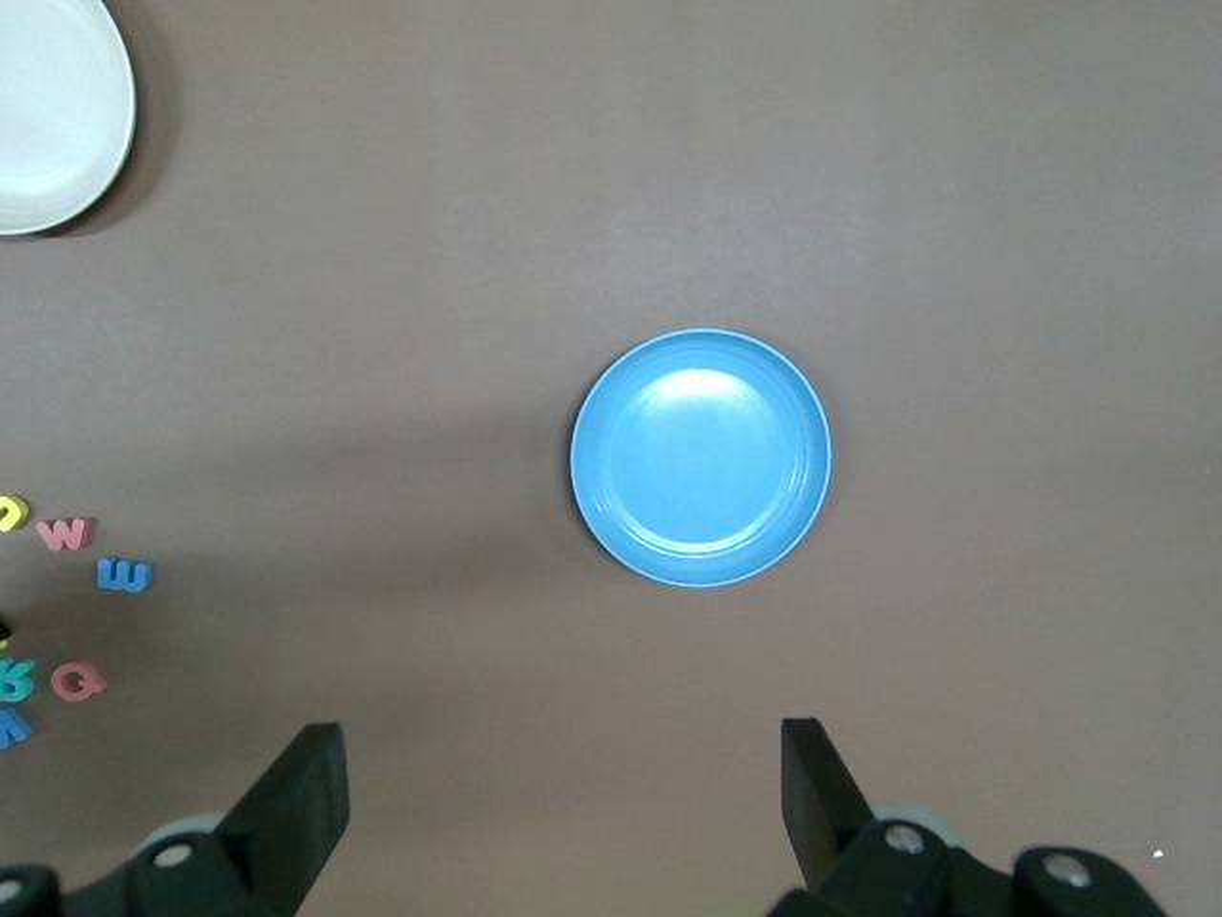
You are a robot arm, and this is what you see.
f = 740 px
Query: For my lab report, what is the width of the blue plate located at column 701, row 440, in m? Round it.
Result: The blue plate located at column 701, row 440: about 0.19 m.
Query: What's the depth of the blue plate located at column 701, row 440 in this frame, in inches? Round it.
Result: Approximately 22 in.
